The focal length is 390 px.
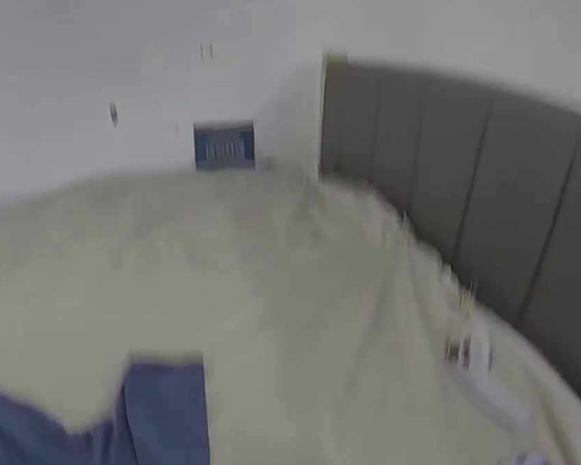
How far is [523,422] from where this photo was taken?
0.340 metres

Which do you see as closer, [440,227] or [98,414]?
[98,414]

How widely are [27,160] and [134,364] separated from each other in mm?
909

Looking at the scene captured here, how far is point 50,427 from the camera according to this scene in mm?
275

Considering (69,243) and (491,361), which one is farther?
(69,243)

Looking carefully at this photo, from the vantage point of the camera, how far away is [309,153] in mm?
1252

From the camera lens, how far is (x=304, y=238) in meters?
0.643

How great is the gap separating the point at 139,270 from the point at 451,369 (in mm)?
427

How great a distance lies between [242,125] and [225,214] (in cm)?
51.2

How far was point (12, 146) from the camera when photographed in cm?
92.3

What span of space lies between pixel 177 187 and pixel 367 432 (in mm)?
695

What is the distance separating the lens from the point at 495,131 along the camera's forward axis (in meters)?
0.494

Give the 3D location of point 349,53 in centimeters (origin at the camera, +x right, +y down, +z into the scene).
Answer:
(20.5, -55.4, 116.8)

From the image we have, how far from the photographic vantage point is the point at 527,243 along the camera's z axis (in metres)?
0.447

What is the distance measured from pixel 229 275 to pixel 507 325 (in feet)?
1.249

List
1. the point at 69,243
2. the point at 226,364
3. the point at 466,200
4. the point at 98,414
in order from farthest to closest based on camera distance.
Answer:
1. the point at 69,243
2. the point at 466,200
3. the point at 226,364
4. the point at 98,414

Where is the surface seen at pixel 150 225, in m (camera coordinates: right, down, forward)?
(-0.248, -0.018, 0.675)

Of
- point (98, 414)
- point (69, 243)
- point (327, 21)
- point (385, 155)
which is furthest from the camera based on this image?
point (327, 21)

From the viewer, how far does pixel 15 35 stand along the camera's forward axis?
0.819m

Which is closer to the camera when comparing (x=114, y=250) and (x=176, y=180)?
(x=114, y=250)

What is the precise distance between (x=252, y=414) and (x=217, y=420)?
0.107 feet

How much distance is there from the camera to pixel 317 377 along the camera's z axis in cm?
38.0

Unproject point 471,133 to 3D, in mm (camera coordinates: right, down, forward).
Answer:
(264, -149, 537)
